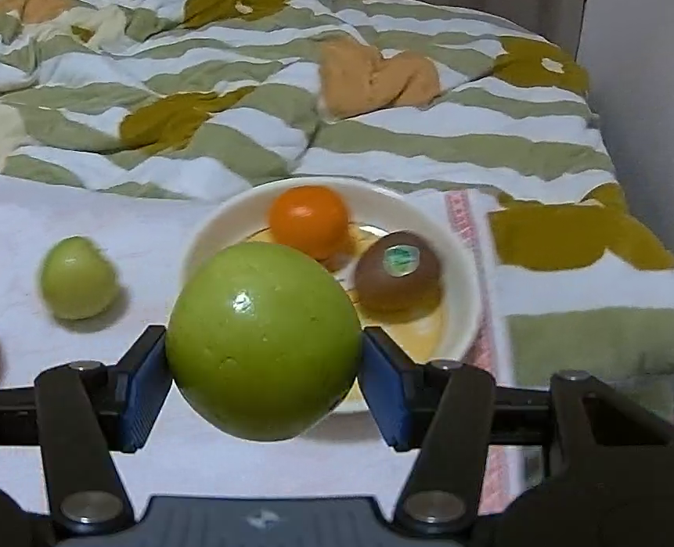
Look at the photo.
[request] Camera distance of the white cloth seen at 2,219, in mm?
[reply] 432
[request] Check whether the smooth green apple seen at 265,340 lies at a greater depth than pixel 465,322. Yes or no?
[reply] No
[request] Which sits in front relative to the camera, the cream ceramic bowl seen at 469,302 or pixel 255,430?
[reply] pixel 255,430
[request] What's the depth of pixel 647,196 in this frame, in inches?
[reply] 39
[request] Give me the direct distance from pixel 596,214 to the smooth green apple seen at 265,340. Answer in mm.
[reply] 593
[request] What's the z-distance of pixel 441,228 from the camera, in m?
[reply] 0.42
